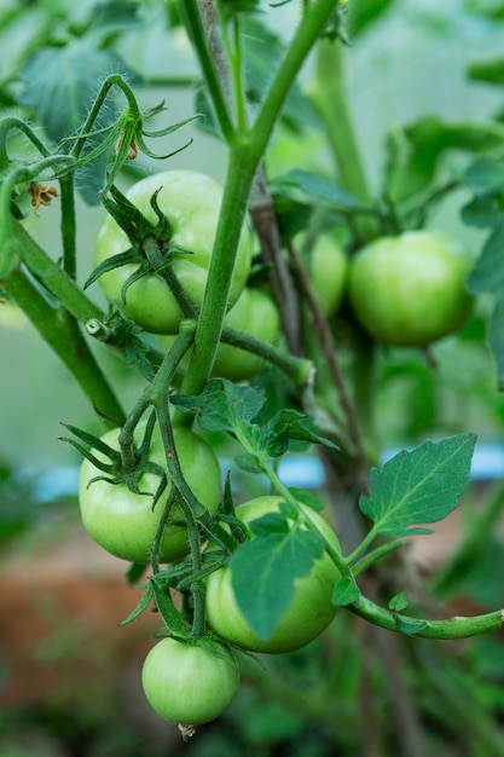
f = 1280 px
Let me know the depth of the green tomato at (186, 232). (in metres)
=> Roughly 0.498 metres
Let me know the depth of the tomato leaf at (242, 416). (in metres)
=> Roughly 0.467 metres
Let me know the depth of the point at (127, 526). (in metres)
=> Roughly 0.484 metres
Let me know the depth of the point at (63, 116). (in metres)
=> Roughly 0.647 metres
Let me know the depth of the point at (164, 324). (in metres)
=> Roughly 0.504 metres
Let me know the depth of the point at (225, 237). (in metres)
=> Roughly 0.453 metres
